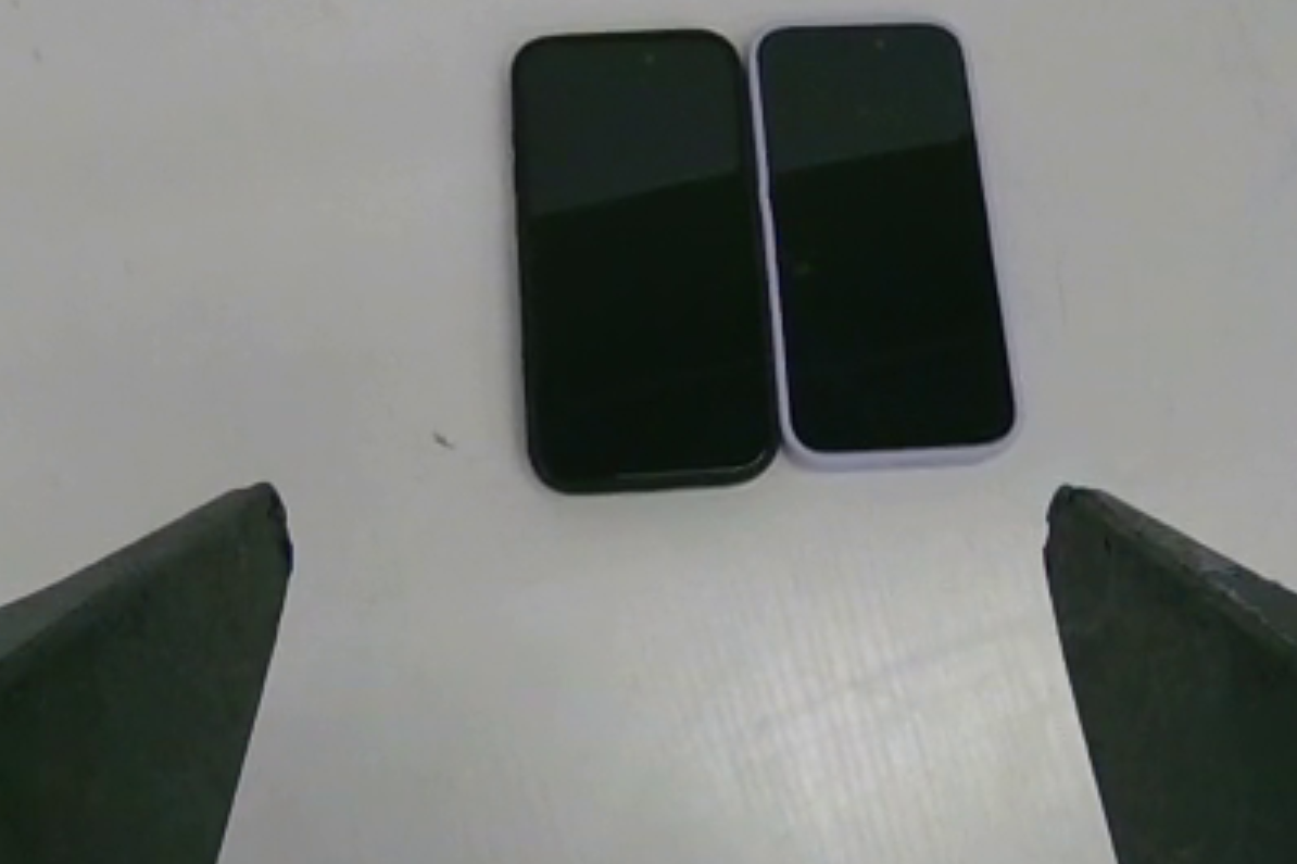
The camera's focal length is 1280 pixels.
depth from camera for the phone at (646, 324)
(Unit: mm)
389 mm.
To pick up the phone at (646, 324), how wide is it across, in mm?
74 mm.
